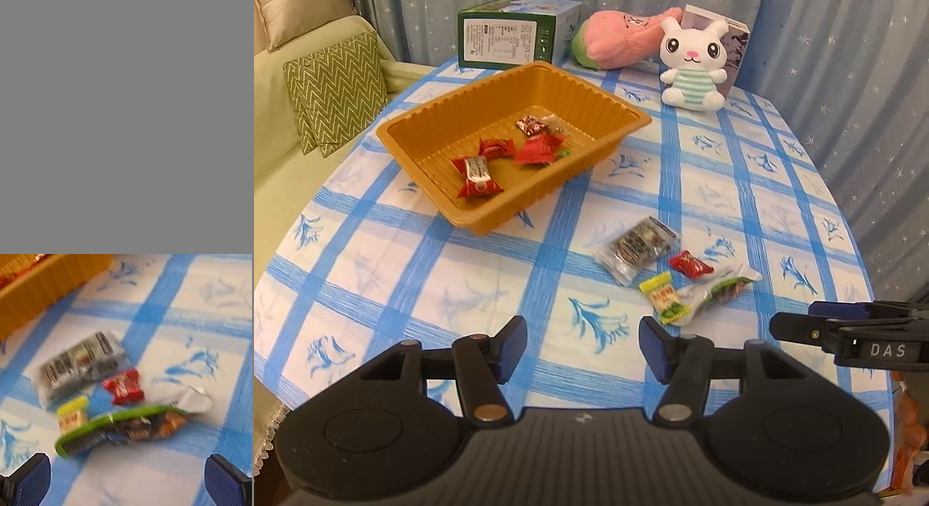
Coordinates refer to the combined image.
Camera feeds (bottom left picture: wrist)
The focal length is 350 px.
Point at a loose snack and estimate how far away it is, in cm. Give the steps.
Location: (124, 384)
Edges: (111, 396), (139, 383)
Span in the image = sqrt((139 - 111)^2 + (396 - 383)^2) = 31 px
True span ≈ 2.4 cm
Distance from the camera = focal length * true span / span in the image = 350 * 2.4 / 31 = 27.1 cm
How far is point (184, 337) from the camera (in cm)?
30.5
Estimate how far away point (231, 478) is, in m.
0.11
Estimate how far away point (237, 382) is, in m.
0.26
